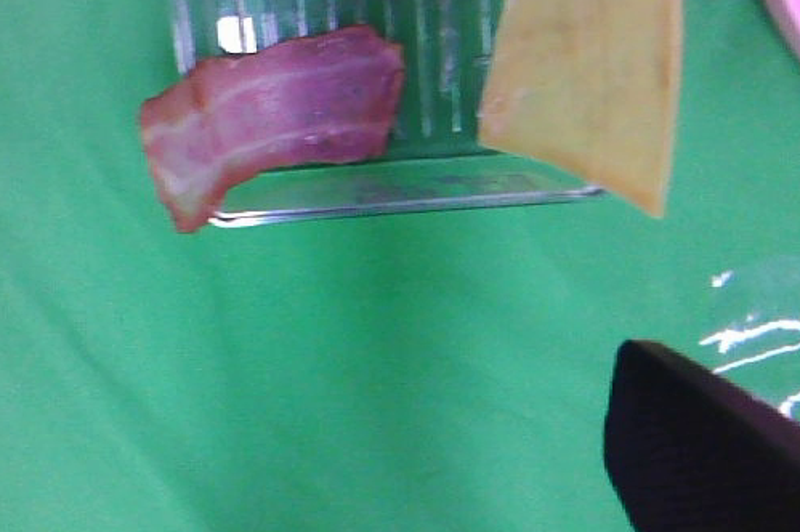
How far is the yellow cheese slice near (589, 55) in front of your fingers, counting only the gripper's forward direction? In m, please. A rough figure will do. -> 0.14 meters.
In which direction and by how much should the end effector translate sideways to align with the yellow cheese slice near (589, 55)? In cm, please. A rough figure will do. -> 10 centimeters to the right.
